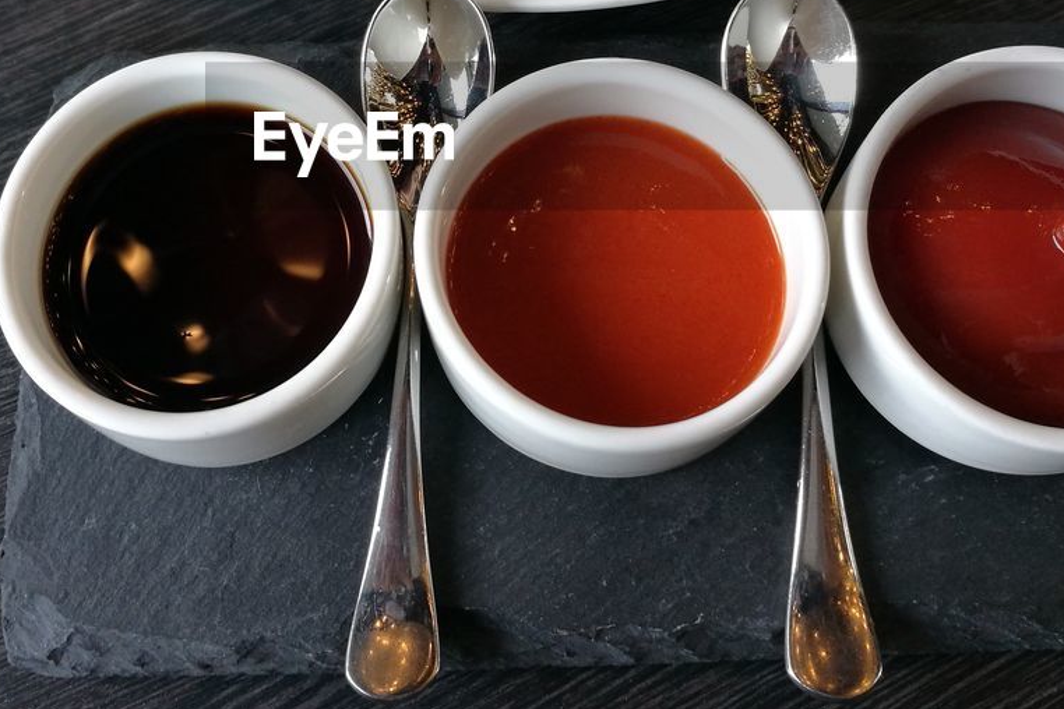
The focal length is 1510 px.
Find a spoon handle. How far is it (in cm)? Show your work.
Location: (397, 543)
Endpoints: (390, 697), (408, 214)
Size in the image = sqrt((408 - 390)^2 + (697 - 214)^2) = 483 px
Physical size: about 8.4 cm
Distance = focal length * physical size / size in the image = 1510 * 8.4 / 483 = 26.3 cm
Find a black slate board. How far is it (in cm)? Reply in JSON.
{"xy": [656, 536], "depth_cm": 27.4}
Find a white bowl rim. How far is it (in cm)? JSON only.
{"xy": [932, 376], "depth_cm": 24.9}
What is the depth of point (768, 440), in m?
0.28
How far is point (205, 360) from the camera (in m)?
0.27
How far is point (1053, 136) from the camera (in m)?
0.27
